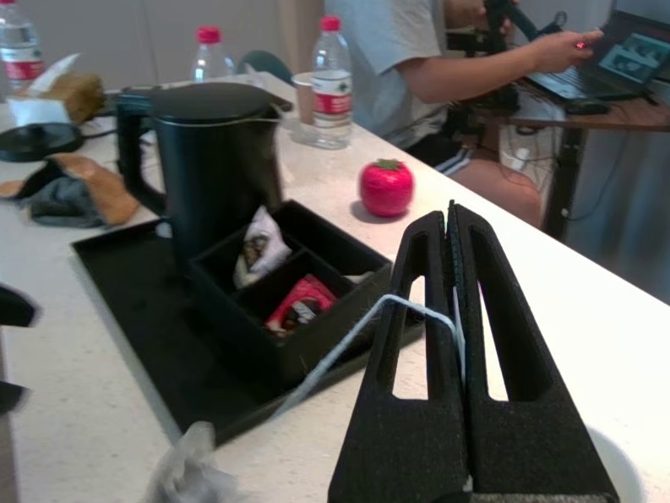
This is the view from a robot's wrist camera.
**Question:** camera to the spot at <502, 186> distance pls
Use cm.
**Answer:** 126.2 centimetres

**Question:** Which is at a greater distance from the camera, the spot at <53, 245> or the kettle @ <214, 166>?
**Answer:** the spot at <53, 245>

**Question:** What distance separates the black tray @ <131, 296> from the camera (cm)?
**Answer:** 60.6 centimetres

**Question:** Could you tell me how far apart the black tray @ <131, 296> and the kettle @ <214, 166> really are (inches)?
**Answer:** 6.8 inches

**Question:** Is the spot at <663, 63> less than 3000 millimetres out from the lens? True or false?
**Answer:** true

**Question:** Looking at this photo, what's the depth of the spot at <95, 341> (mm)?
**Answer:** 550 millimetres

